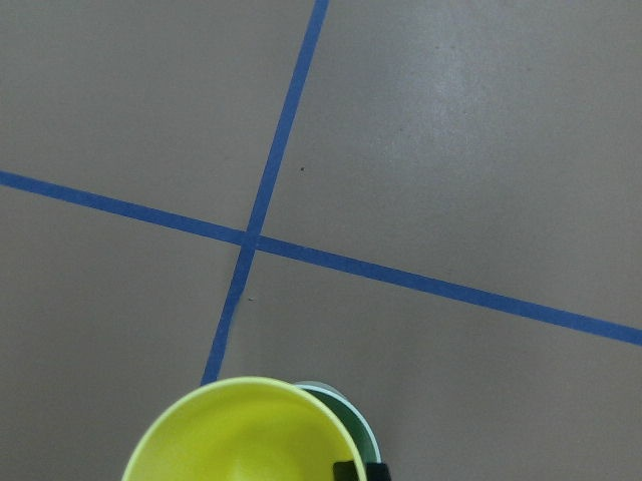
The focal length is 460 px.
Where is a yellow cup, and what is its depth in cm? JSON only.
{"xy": [239, 428], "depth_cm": 20.5}
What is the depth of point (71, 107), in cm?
33.7
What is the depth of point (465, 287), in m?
0.306
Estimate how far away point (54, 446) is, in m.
0.301
